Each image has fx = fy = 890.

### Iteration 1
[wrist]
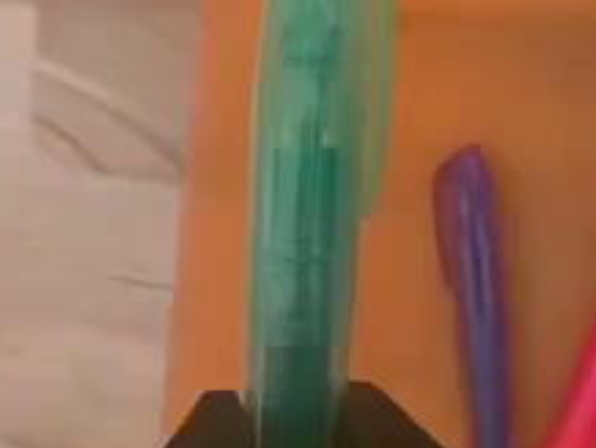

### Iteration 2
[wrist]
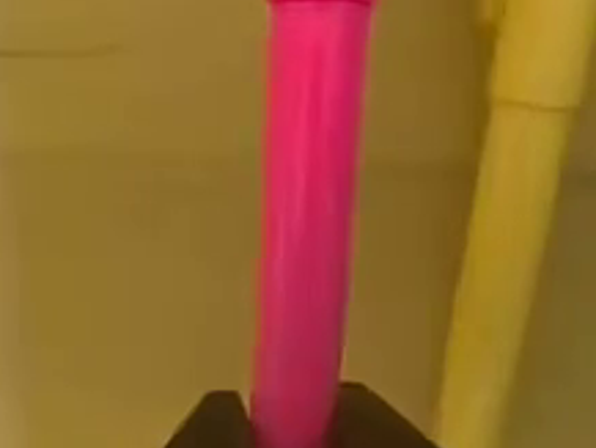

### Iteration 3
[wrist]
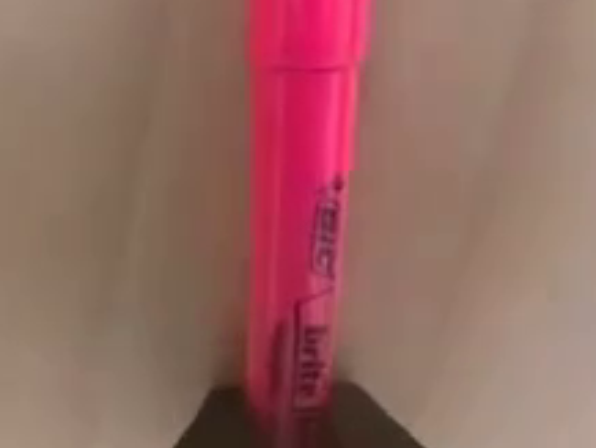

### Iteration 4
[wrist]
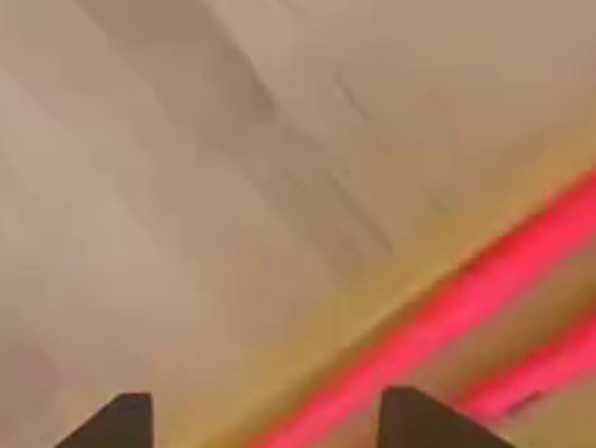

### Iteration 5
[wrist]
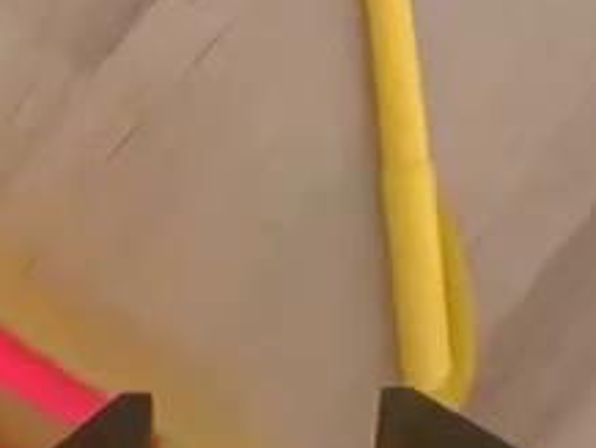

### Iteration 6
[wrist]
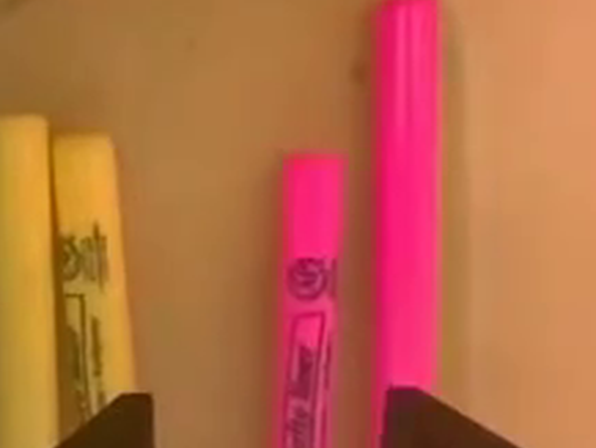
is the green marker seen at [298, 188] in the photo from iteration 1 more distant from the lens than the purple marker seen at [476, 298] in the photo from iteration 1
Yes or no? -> no
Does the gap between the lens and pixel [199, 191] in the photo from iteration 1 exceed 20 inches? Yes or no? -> no
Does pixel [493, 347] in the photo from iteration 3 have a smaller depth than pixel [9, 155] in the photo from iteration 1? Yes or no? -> yes
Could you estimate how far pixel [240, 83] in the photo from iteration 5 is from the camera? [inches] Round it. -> 8 inches
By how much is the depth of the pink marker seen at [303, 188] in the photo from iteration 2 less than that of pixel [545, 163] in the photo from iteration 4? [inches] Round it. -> 5 inches
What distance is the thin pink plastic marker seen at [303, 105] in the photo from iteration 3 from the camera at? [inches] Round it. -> 4 inches
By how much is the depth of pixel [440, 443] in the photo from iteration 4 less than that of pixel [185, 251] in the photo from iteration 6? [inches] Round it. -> 2 inches
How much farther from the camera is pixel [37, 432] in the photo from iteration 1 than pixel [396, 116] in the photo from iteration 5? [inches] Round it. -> 3 inches
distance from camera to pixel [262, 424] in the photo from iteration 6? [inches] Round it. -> 6 inches
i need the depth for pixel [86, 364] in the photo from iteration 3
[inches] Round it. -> 4 inches
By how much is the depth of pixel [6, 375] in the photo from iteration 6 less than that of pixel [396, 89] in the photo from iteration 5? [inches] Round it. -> 3 inches
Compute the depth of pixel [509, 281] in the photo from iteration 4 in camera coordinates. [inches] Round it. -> 8 inches
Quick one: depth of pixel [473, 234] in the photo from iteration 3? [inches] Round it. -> 4 inches
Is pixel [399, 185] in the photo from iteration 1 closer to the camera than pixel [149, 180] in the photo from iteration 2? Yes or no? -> no
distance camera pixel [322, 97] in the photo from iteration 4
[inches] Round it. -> 8 inches
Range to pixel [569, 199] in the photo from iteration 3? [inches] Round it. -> 4 inches
